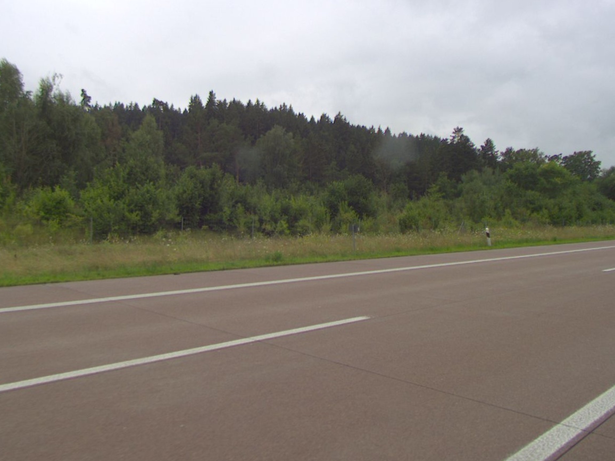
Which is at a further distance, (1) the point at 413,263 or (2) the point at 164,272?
(1) the point at 413,263

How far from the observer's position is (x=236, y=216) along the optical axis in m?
40.0

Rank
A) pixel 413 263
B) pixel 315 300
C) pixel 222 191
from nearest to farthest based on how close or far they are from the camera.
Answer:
pixel 315 300
pixel 413 263
pixel 222 191

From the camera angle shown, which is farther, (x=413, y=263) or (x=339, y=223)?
(x=339, y=223)

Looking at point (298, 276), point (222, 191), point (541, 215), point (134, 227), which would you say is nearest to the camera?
point (298, 276)

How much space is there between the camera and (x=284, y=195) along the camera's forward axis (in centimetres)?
4891

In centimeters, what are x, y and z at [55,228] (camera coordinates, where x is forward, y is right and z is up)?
(2789, -1400, 9)

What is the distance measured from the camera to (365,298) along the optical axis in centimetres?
988

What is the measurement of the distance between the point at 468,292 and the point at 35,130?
42277 millimetres

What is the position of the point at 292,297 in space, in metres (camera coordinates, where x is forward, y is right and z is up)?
(9.78, -0.29, -1.18)

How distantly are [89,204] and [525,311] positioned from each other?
2616 cm

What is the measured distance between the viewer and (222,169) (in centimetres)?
3810

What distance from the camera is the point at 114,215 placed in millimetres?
29136

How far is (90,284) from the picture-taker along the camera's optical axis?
10.7 metres

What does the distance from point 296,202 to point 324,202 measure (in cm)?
358

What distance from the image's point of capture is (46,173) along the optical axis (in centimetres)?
4252

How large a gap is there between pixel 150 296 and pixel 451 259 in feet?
41.4

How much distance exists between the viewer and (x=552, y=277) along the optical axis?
1412 centimetres

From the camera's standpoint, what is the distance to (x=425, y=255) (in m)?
20.8

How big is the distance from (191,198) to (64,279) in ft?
81.8

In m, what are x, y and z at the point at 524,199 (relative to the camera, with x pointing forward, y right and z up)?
(84.30, 32.07, 4.50)

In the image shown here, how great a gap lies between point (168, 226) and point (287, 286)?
2552cm

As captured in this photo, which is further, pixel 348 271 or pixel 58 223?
pixel 58 223
